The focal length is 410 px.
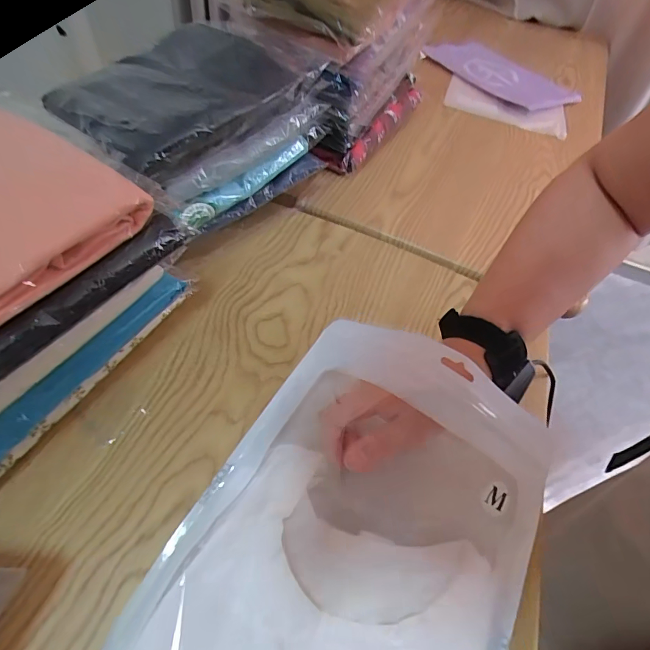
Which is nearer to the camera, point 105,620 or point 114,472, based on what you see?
point 105,620

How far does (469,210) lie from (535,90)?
0.582 meters

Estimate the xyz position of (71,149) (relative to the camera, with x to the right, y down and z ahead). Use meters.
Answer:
(-0.198, -0.137, 0.321)

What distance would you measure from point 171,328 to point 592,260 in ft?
1.251

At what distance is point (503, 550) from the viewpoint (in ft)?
0.970

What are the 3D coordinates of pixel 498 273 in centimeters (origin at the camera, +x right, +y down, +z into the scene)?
(14.1, -4.2, 33.5)

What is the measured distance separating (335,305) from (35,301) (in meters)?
0.273

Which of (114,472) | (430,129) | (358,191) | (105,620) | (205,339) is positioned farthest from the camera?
(430,129)

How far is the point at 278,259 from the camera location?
484mm

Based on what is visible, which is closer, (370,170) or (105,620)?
(105,620)

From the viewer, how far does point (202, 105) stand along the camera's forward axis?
0.379 metres

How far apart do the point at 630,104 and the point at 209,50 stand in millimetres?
1318

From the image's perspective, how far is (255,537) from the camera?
0.274 m

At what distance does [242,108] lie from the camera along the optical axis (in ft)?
1.331

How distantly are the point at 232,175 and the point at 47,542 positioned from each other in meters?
0.358

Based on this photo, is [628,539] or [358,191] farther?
[358,191]

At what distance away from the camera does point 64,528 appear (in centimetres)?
29.5

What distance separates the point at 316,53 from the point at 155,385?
16.39 inches

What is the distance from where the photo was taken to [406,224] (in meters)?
0.546

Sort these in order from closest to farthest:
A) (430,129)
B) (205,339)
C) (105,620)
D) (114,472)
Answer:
(105,620)
(114,472)
(205,339)
(430,129)

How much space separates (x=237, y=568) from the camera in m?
0.267

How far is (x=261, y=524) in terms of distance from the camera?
0.910ft

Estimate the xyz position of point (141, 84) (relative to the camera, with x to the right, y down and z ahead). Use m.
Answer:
(-0.179, -0.234, 0.400)
